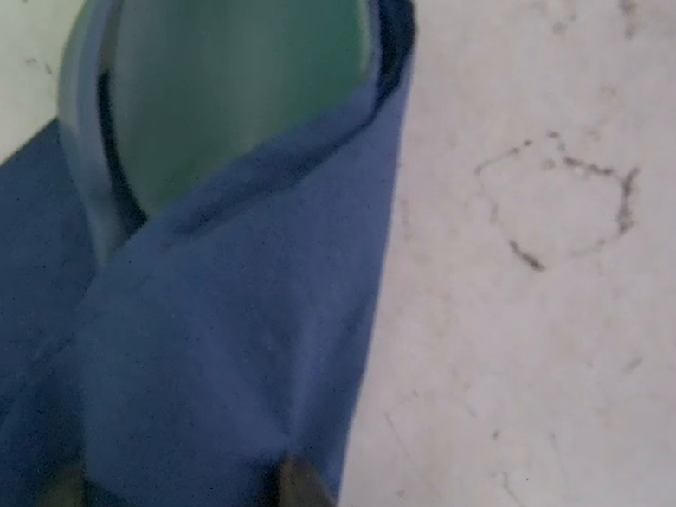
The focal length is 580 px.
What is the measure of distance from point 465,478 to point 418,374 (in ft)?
0.059

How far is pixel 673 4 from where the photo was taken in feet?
0.354

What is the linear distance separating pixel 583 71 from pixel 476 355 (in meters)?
0.047

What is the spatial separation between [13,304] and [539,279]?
8.7cm

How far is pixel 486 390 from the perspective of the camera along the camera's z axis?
4.33 inches

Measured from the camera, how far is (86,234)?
0.290 ft

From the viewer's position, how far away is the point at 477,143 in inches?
4.10

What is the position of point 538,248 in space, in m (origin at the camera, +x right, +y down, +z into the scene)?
(0.031, -0.002, 0.109)

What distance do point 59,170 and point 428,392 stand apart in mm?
70

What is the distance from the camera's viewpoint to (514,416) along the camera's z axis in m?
0.112

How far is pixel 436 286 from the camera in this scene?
0.106 meters

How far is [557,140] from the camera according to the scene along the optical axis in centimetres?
10.7

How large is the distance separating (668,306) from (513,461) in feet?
0.112

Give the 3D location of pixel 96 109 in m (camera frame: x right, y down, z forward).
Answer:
(-0.036, -0.020, 0.080)

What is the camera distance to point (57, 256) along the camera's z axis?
89mm

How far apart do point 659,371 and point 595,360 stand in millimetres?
10

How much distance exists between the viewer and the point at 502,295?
0.108 m

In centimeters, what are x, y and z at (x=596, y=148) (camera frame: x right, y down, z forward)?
(4.0, -1.7, 10.8)
